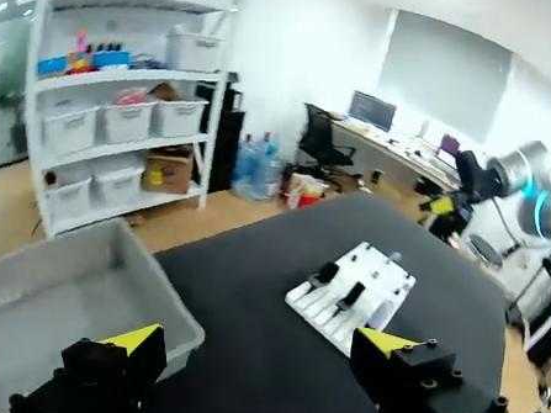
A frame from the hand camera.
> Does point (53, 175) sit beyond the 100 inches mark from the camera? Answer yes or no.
no
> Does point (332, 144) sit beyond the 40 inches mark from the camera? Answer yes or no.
yes
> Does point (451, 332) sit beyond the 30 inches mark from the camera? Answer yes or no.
no
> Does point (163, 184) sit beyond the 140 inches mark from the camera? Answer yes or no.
no
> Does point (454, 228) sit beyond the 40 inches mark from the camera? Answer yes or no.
yes
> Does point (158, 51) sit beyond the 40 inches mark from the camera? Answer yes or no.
yes
